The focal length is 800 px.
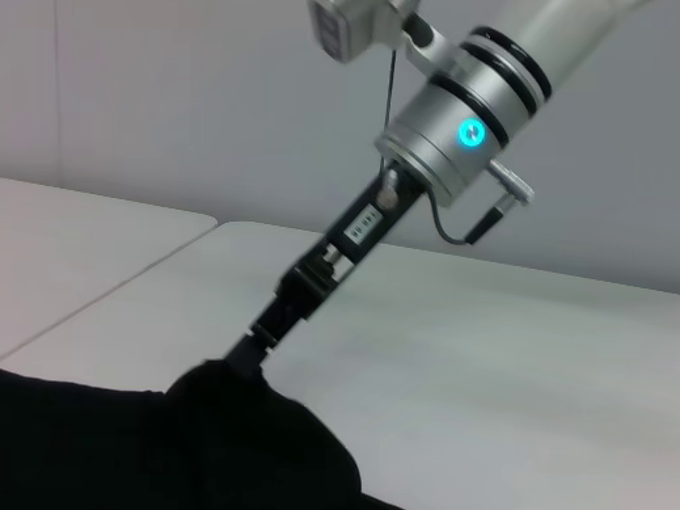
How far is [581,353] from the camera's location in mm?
626

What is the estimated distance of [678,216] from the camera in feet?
2.556

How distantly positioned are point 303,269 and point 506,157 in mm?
415

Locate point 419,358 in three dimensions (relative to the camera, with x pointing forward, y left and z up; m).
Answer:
(0.593, -0.059, -0.077)

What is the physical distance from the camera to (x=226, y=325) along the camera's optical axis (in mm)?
611

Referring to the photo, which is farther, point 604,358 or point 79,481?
point 604,358

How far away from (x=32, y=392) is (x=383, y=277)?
0.358 metres

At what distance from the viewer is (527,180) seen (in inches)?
31.66

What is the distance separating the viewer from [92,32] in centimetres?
86.5

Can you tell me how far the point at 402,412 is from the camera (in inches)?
20.27

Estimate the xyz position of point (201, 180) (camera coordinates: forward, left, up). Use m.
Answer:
(0.888, 0.154, 0.083)

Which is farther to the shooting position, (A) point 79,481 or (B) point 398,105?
(B) point 398,105

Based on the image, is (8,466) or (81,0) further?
(81,0)

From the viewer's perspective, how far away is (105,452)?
423 mm

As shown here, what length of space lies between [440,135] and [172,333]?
10.37 inches

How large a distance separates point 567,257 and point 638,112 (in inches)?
6.15

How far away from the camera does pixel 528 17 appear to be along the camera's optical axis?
1.473 ft
